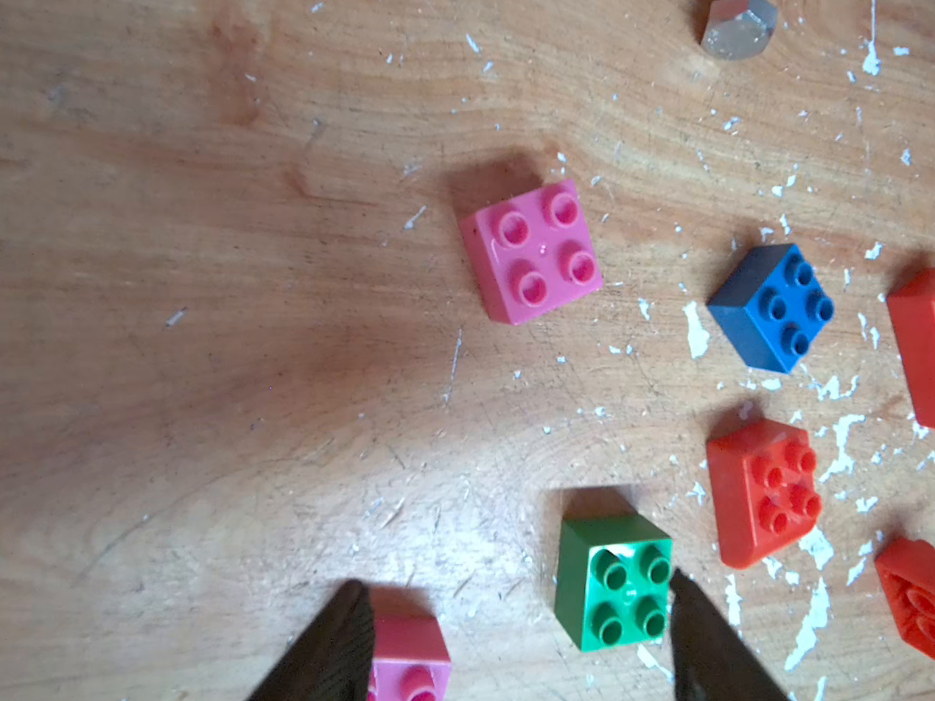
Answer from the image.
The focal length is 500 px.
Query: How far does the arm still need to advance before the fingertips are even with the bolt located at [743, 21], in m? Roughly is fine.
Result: The axial distance from the jaws to the bolt located at [743, 21] is 0.13 m.
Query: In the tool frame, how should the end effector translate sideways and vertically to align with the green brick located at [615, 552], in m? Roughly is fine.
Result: The sideways and vertical offset from the gripper's axis to the green brick located at [615, 552] is 0.03 m right and 0.04 m down.
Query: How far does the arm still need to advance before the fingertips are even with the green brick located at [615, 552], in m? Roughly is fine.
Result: The axial distance from the jaws to the green brick located at [615, 552] is 0.05 m.
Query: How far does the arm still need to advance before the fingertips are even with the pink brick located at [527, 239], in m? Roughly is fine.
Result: The axial distance from the jaws to the pink brick located at [527, 239] is 0.07 m.
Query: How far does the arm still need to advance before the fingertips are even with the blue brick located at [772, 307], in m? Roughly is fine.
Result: The axial distance from the jaws to the blue brick located at [772, 307] is 0.09 m.
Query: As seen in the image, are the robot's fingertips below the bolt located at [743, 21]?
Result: Yes.
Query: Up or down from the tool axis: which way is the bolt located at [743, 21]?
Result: To aim directly at the bolt located at [743, 21], the end effector must shift, in its own frame, up.
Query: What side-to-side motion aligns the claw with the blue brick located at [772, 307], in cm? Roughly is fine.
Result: The horizontal offset in the image from the tool tip to the blue brick located at [772, 307] is 9 cm right.
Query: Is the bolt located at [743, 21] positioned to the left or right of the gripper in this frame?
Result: With the gripper as reference, the bolt located at [743, 21] sits to the right.
